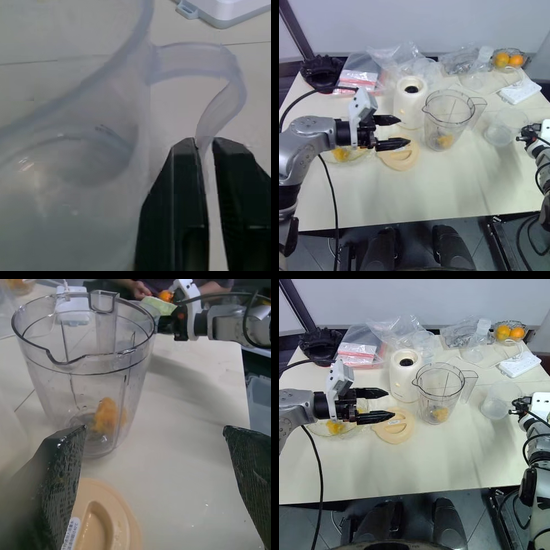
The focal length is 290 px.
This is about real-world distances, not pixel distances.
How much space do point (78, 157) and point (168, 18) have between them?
0.173m

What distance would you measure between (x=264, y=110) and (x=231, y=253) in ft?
0.488

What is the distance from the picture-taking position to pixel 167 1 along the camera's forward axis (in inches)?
11.37

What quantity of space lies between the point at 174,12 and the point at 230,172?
0.797 feet

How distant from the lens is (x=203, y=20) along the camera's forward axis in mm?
268

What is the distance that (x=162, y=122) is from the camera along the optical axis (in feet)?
0.567

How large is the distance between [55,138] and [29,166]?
0.021m

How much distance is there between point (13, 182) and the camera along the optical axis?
155mm

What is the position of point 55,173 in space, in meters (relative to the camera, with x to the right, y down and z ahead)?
(-0.042, 0.020, 0.157)

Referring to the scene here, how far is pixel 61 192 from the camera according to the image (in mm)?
150

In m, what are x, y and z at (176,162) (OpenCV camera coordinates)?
(0.011, 0.007, 0.076)

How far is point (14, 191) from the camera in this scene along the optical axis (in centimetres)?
15.2

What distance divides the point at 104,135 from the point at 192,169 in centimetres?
10.3

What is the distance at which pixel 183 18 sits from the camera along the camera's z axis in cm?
26.8

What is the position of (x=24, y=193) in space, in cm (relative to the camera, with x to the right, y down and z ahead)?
(-5.5, 2.9, 15.1)

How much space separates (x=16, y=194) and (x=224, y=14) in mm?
225

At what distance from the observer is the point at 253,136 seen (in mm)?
174

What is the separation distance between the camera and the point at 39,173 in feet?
0.516
